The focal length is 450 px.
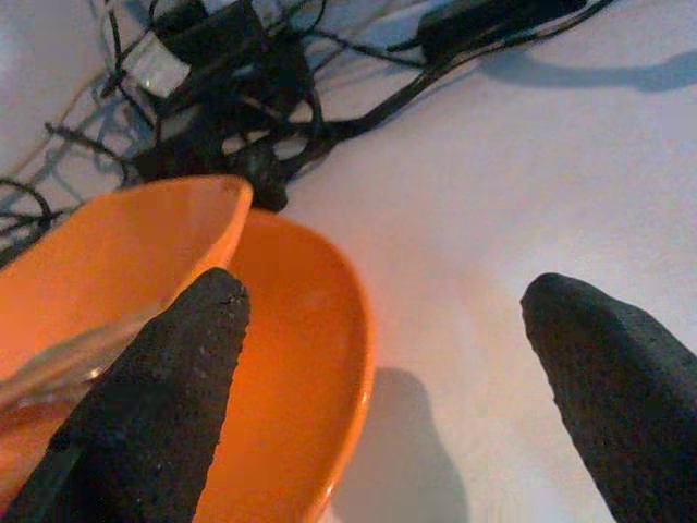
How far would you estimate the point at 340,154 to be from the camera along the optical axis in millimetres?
326

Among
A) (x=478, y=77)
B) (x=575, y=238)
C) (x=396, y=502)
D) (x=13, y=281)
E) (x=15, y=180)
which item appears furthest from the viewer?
(x=15, y=180)

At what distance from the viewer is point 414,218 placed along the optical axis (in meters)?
0.228

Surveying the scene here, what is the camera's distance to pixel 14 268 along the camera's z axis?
0.235 m

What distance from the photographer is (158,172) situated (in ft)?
0.888

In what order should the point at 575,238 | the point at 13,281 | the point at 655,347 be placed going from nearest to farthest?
the point at 655,347
the point at 575,238
the point at 13,281

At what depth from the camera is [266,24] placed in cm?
41.2

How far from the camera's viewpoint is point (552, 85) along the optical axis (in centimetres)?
27.7

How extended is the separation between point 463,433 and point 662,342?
0.082m

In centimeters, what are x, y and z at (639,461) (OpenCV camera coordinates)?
(4.2, 2.9, 6.4)

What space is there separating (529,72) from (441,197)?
141mm

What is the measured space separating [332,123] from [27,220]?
12.08 inches

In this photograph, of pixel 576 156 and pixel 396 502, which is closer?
pixel 396 502

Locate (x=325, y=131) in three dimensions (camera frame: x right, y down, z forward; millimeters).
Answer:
(-22, -98, 333)

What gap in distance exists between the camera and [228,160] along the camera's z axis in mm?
290

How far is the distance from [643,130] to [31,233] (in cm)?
47.7

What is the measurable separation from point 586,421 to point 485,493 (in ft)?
0.195

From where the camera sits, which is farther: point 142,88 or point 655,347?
point 142,88

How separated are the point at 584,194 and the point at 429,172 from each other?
0.090 m

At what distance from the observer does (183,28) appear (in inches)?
16.44

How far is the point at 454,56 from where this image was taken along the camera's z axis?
1.173 ft

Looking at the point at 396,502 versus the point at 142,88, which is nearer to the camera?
the point at 396,502

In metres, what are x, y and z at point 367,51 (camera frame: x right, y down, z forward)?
(0.013, -0.205, 0.431)
